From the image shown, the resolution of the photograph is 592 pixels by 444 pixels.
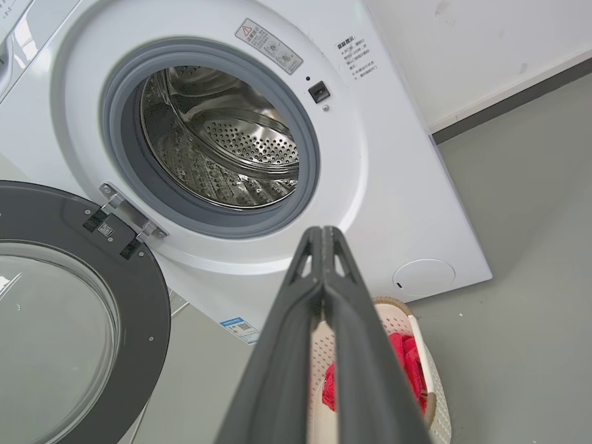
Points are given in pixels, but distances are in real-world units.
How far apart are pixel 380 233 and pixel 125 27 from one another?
1.508ft

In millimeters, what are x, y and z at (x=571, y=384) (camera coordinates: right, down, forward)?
(398, 236, 426)

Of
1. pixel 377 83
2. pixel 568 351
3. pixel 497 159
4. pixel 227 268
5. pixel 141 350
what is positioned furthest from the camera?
pixel 497 159

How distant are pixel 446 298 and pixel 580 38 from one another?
31.54 inches

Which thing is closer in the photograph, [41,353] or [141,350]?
[41,353]

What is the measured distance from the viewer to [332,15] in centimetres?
34.2

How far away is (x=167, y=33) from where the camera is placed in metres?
0.40

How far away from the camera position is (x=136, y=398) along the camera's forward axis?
1.842 ft

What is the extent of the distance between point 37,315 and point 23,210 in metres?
0.15

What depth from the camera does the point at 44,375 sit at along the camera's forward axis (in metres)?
0.48

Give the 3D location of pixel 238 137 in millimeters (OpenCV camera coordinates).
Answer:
(-159, -235, 900)

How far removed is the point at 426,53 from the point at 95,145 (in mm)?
838

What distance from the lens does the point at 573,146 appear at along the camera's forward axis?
2.275 feet

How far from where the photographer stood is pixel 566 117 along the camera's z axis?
30.11 inches

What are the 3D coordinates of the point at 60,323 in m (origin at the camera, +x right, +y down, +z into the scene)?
(-0.355, 0.153, 0.498)

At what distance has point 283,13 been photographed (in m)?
0.35

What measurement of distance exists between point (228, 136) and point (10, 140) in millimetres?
475

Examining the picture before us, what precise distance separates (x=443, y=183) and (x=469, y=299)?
0.948 ft

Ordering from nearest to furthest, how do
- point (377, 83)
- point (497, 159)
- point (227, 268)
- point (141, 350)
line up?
point (377, 83), point (141, 350), point (227, 268), point (497, 159)

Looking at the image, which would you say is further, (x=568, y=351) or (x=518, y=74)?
(x=518, y=74)

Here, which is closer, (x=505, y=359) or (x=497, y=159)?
(x=505, y=359)

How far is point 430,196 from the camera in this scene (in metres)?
0.47

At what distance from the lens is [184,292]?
2.383 feet
